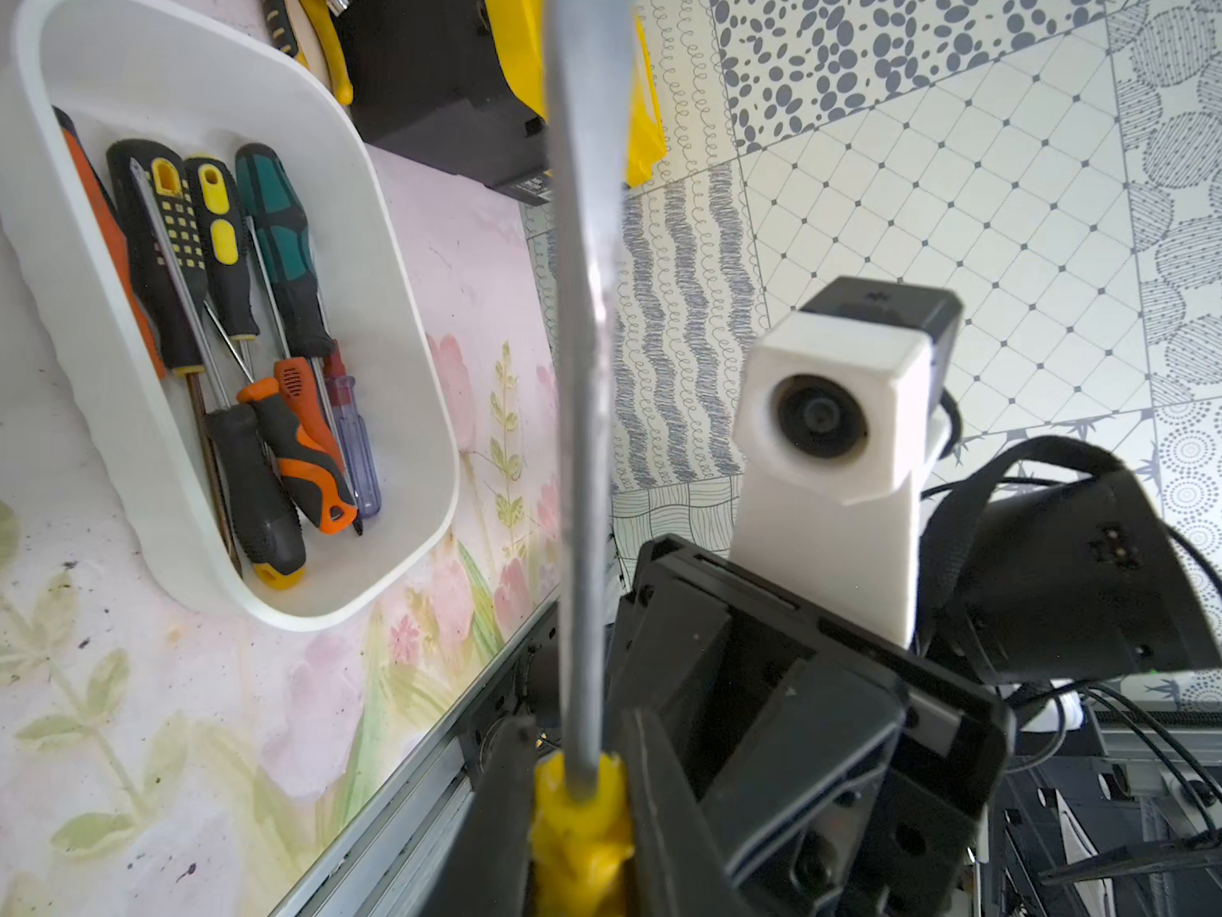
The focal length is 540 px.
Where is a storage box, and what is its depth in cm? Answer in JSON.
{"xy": [121, 58], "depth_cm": 22.1}
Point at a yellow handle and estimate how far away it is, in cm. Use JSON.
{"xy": [324, 21], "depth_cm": 36.9}
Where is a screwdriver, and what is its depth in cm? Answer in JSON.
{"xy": [211, 187], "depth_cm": 26.0}
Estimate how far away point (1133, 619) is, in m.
0.151
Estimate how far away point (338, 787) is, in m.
0.300
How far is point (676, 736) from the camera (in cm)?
13.3
